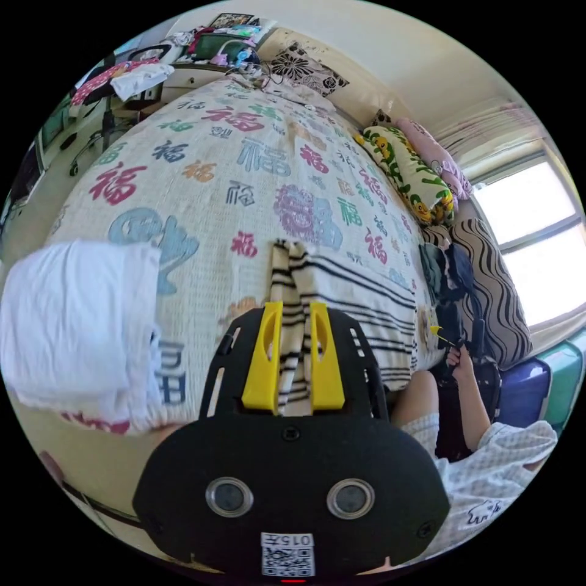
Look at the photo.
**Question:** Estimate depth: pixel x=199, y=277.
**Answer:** 22 cm

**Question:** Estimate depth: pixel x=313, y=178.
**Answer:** 40 cm

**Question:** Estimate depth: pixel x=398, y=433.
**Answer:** 4 cm

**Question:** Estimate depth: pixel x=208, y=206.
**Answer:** 24 cm

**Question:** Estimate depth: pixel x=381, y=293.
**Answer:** 39 cm

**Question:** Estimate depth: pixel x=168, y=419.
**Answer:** 15 cm

